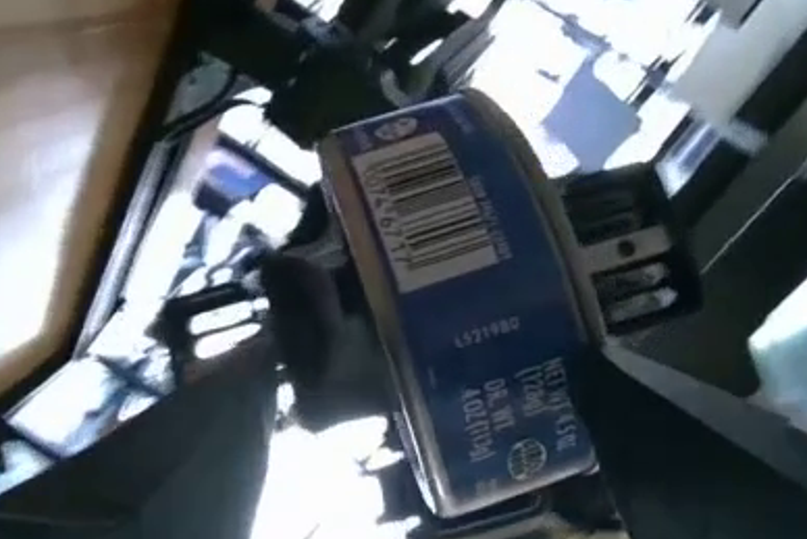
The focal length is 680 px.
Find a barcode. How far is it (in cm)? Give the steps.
Location: (419, 194)
Opposite edges: (401, 142), (450, 277)
Apparent size = sqrt((450 - 401)^2 + (277 - 142)^2) = 144 px
True size ≈ 2.5 cm
Distance = focal length * true size / apparent size = 680 * 2.5 / 144 = 11.8 cm
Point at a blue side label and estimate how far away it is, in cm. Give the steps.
Location: (493, 334)
Opposite edges: (422, 107), (527, 482)
Apparent size = sqrt((527 - 422)^2 + (482 - 107)^2) = 389 px
True size ≈ 6.5 cm
Distance = focal length * true size / apparent size = 680 * 6.5 / 389 = 11.4 cm
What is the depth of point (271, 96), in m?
0.512
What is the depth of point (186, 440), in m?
0.071
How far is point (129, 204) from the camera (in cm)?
58.4
